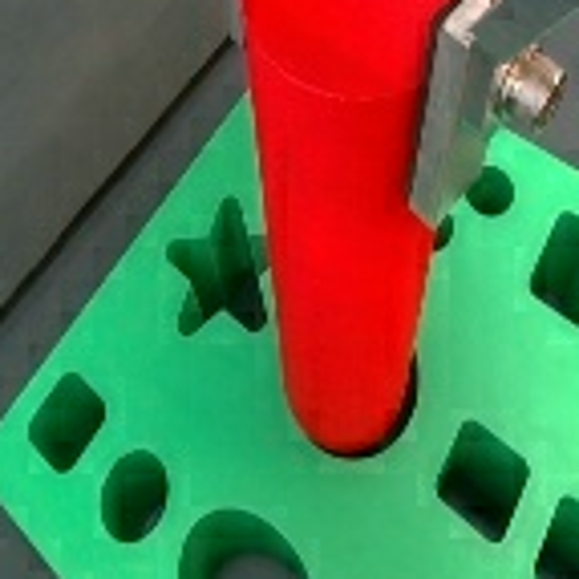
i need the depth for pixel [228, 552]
approx. 0.272 meters
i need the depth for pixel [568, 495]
approx. 0.230 meters
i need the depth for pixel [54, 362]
approx. 0.276 meters
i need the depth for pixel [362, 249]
approx. 0.151 meters
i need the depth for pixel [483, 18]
approx. 0.104 meters
